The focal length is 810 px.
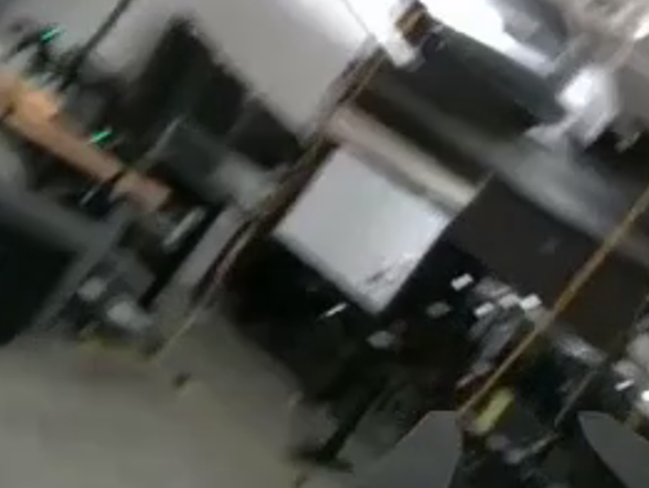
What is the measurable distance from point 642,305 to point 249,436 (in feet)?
7.74

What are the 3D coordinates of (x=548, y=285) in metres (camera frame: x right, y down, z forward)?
(1.357, 0.247, 4.752)

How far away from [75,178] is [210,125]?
624mm

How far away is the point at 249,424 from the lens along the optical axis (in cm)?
443.9

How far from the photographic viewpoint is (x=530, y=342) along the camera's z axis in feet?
15.12

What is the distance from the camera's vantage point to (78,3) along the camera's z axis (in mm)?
4247

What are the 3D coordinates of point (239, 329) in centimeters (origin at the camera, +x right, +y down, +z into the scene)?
(-56.3, 59.8, 565.7)

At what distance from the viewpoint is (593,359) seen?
452.5 centimetres

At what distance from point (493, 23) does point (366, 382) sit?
2.21 m

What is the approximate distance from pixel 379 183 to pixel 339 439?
67.31 inches

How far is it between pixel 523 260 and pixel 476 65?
131.2 centimetres

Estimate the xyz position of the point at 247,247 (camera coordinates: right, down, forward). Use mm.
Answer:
(-509, 35, 5701)

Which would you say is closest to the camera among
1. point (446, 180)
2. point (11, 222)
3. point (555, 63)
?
point (11, 222)

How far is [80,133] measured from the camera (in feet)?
11.47

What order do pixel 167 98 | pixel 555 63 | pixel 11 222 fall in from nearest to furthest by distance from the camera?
pixel 11 222 → pixel 167 98 → pixel 555 63

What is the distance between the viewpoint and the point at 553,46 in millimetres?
4316

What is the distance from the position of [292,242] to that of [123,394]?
2.07 metres

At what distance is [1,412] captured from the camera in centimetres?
283.7

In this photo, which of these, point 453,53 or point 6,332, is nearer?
point 6,332

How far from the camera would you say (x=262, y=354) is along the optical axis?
5.57 m

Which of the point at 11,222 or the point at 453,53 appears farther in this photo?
the point at 453,53

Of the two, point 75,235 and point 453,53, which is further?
point 453,53

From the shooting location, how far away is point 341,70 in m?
5.28
